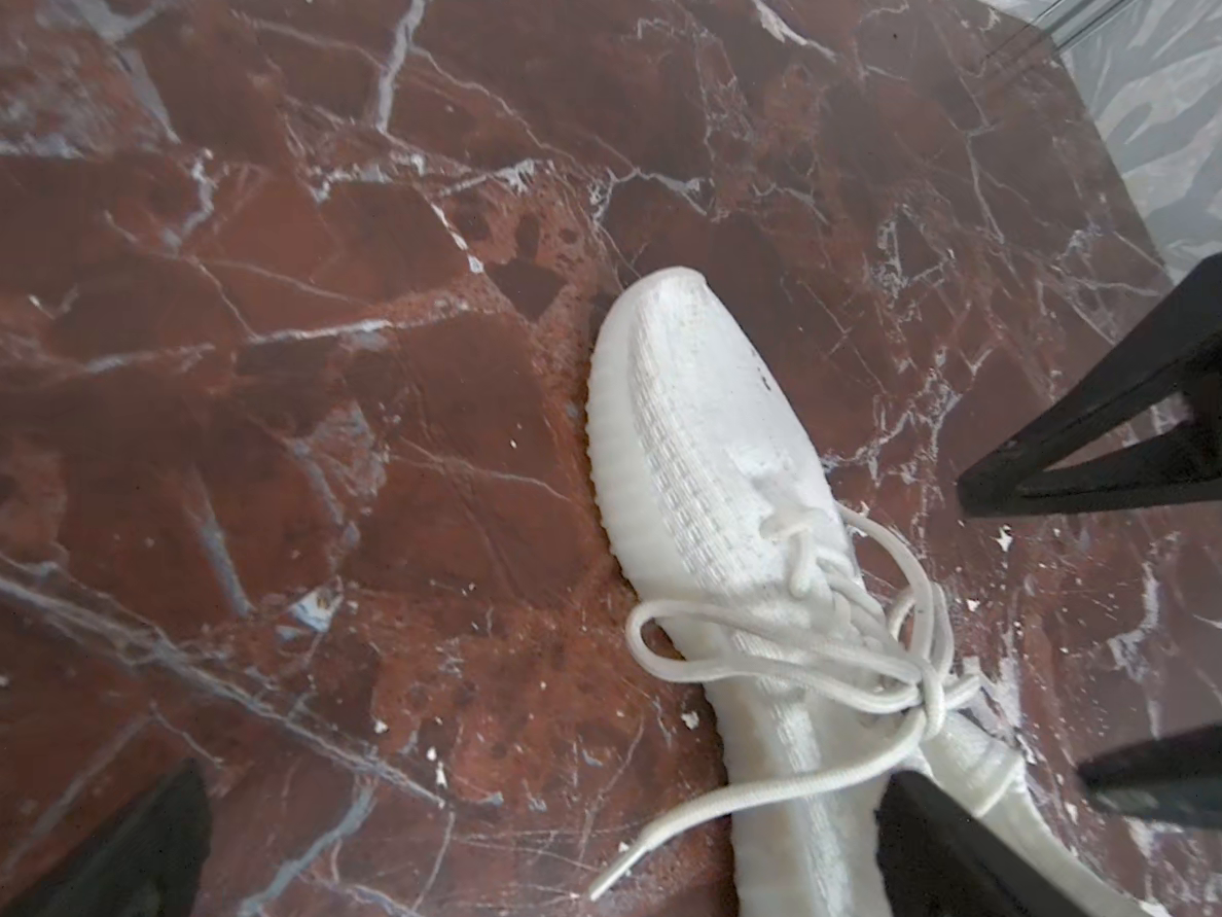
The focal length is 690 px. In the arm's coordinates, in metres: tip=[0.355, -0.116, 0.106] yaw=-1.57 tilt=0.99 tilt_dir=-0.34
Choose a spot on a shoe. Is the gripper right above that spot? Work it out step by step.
Shoe: at (841, 696)
Where the gripper would land: (356, 799)
Error right in the image ≈ 0.115 m
Error up in the image ≈ 0.021 m
Image right, in the arm's axes = (cos(yaw), sin(yaw)) = (cos(-1.57), sin(-1.57)) = (0.001, -1.000)
Image up, in the arm's axes = (-sin(yaw), cos(yaw)) = (1.000, 0.001)
Move = error right × image right + error up × image up = 0.115 × (0.001, -1.000) + 0.021 × (1.000, 0.001) = (0.021, -0.115) m
Goal = tip + move = (0.355, -0.116) + (0.021, -0.115) = (0.376, -0.231) m
Length of the move = √(0.021² + (-0.115)²) = 0.117 m
Lined up (within 0.02 m)? 0.117 ≥ 0.02, so no
